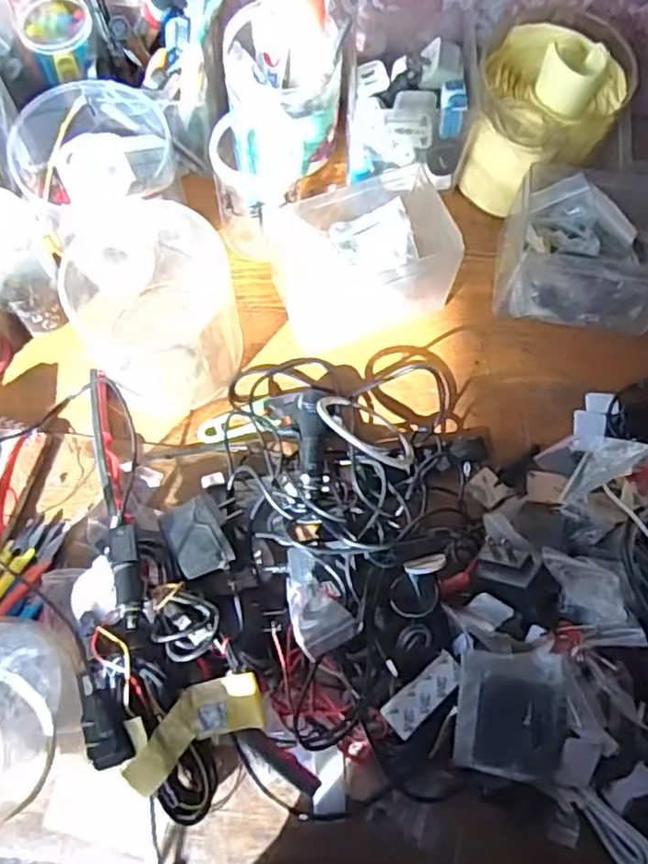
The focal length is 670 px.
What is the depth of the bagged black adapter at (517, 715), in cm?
45.2
